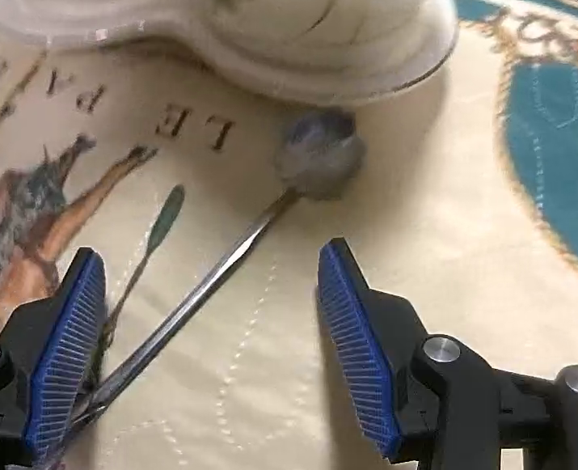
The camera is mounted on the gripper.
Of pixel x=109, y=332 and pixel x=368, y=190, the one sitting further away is pixel x=368, y=190.
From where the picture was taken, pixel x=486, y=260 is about fourteen centimetres away.
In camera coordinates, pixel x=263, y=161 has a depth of fifteen centimetres.
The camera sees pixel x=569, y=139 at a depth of sixteen centimetres.
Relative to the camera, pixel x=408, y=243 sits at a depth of fourteen centimetres.
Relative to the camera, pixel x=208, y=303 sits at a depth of thirteen centimetres.
